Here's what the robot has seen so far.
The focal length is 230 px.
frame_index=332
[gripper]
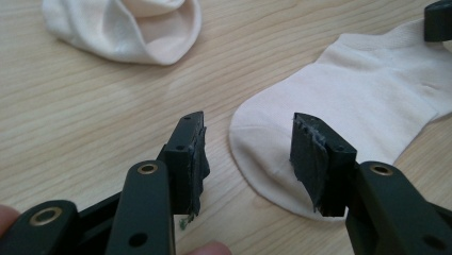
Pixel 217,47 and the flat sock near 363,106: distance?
11.1 cm
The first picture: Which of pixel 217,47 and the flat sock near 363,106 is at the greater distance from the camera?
pixel 217,47
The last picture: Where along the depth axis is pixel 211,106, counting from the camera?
14.4 cm
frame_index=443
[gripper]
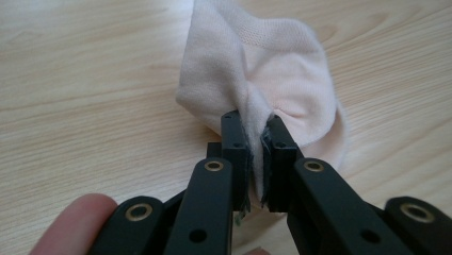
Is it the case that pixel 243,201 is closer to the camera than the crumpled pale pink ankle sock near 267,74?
yes
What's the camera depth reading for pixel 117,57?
15.5 cm
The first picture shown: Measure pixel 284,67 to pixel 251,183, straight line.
9.3 cm
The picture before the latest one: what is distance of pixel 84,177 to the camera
11.3 cm
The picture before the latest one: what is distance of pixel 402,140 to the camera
14.0 cm
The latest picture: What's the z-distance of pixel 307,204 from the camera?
6.4 cm
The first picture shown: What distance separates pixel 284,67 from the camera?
17.0 cm
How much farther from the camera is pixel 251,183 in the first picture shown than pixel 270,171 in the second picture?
3.9 cm
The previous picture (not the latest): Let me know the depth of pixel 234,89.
15.3 cm
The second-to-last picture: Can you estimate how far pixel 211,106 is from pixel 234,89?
2.1 cm
